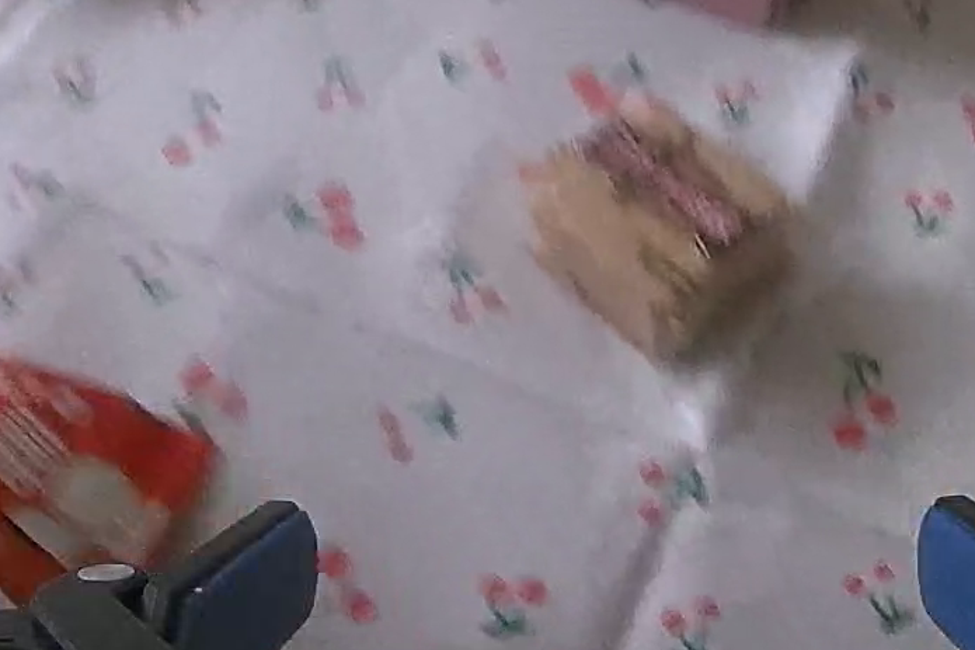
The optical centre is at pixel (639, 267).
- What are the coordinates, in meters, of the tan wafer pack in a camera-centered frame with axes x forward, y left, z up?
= (0.178, -0.006, 0.005)
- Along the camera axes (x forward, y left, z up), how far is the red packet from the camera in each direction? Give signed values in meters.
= (0.156, 0.104, -0.031)
